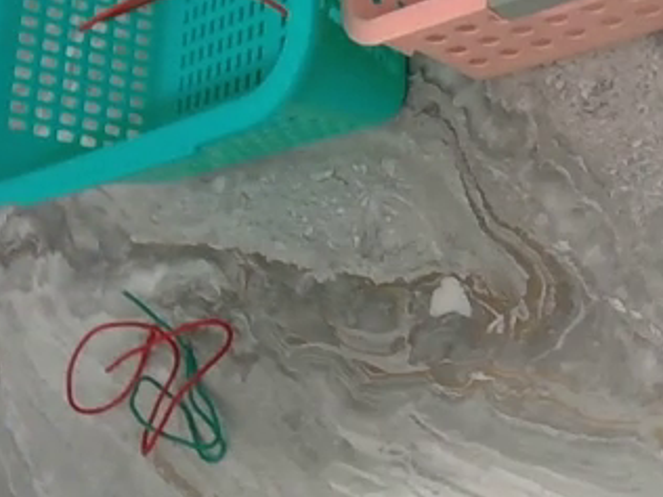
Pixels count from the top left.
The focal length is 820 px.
[request] In three-dimensional space, how far apart are point [393, 99] and point [422, 137]?
[reply] Roughly 0.9 in in a straight line.
[request] how far away is point [382, 330] from point [586, 359]
[reply] Approximately 4.0 in.
[request] What distance is point [380, 238] from the camera at?
[reply] Looks like 15.3 in.
[request] What depth would a depth sensor at the camera report for point [586, 359]?
[reply] I'd say 12.1 in.
[request] Depth-wise, point [219, 233] or point [393, 99]: which comes first?
[reply] Point [393, 99] is closer to the camera.
[request] closest to cam between point [422, 137] and point [229, 76]?
[reply] Point [422, 137], it seems.
[request] At what distance from the camera does point [382, 330] appear?
[reply] That's 14.9 in.
